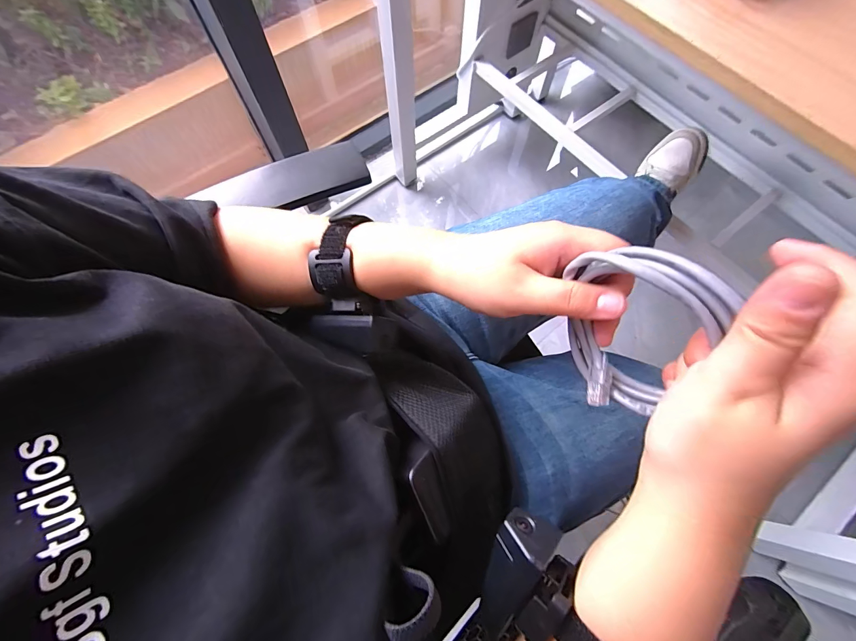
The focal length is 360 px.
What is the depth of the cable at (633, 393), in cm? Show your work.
Edges: (567, 325), (731, 325)
Real size: about 8.9 cm
Size in pixels = 731 - 567 = 164 px
Distance = focal length * real size / size in pixels = 360 * 8.9 / 164 = 19.5 cm
